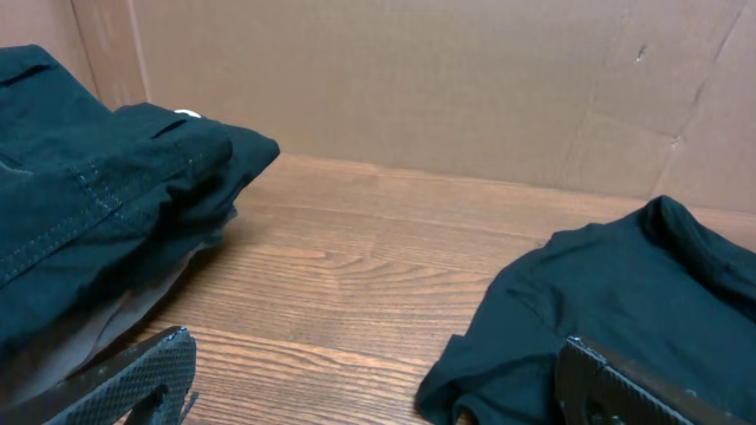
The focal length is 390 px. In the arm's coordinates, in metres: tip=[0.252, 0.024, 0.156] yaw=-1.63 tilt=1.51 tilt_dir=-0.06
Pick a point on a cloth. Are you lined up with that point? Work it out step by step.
Cloth: at (639, 282)
Spot straight below the gripper: below the picture
Offset right in the picture ≈ 0.297 m
Offset up in the picture ≈ 0.254 m
Picture right, in the arm's axes = (cos(yaw), sin(yaw)) = (cos(-1.63), sin(-1.63)) = (-0.059, -0.998)
Picture up, in the arm's axes = (-sin(yaw), cos(yaw)) = (0.998, -0.059)
Move = offset right * picture right + offset up * picture up = 0.297 * (-0.059, -0.998) + 0.254 * (0.998, -0.059) = (0.236, -0.311) m
Goal = tip + move = (0.252, 0.024) + (0.236, -0.311) = (0.488, -0.287) m
Length of the move = sqrt(0.236^2 + (-0.311)^2) = 0.390 m
Lined up (within 0.02 m)? 0.390 >= 0.02, so no
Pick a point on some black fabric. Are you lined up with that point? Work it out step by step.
Black fabric: at (124, 178)
Spot straight below the gripper: below the picture
Offset right in the picture ≈ -0.144 m
Offset up in the picture ≈ 0.132 m
Picture right, in the arm's axes = (cos(yaw), sin(yaw)) = (cos(-1.63), sin(-1.63)) = (-0.059, -0.998)
Picture up, in the arm's axes = (-sin(yaw), cos(yaw)) = (0.998, -0.059)
Move = offset right * picture right + offset up * picture up = -0.144 * (-0.059, -0.998) + 0.132 * (0.998, -0.059) = (0.140, 0.136) m
Goal = tip + move = (0.252, 0.024) + (0.140, 0.136) = (0.392, 0.160) m
Length of the move = sqrt(0.140^2 + 0.136^2) = 0.195 m
Lined up (within 0.02 m)? 0.195 >= 0.02, so no
